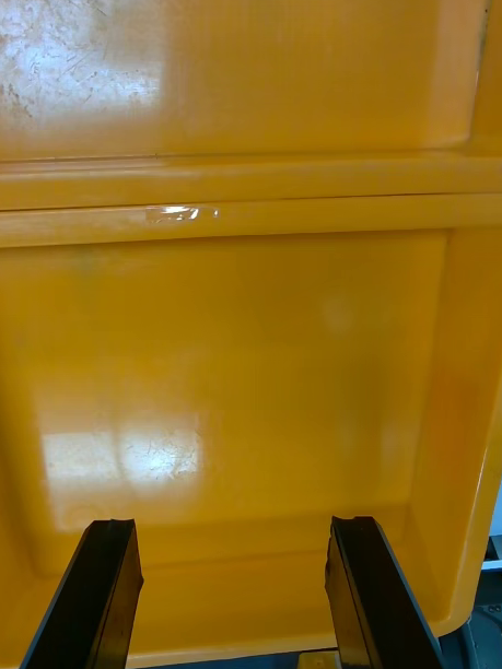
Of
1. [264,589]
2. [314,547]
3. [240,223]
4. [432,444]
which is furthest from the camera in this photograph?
[314,547]

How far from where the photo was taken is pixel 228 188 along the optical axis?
184mm

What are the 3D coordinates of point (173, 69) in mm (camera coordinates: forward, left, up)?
(219, 40, 138)

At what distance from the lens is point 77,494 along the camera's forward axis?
0.310 metres

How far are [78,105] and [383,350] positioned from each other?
0.235 meters

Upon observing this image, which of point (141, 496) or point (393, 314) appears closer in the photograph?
point (393, 314)

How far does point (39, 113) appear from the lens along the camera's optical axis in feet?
0.718

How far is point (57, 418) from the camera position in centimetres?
28.6

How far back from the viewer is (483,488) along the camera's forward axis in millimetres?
264

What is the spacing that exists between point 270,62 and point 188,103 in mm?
48

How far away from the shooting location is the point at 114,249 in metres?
0.249

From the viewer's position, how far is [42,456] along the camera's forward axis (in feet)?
0.969

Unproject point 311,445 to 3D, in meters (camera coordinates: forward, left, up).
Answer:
(0.316, -0.044, -0.081)

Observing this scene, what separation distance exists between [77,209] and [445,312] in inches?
8.95

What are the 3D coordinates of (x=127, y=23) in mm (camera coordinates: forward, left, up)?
(209, 62, 156)

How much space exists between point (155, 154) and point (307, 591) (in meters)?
0.324

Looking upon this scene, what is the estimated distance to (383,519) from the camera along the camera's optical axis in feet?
1.149

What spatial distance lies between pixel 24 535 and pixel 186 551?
0.406 feet

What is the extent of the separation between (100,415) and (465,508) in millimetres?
246

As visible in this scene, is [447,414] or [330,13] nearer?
[330,13]

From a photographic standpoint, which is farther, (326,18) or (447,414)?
(447,414)

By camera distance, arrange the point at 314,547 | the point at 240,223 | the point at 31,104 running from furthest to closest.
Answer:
1. the point at 314,547
2. the point at 31,104
3. the point at 240,223

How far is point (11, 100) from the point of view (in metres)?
0.215
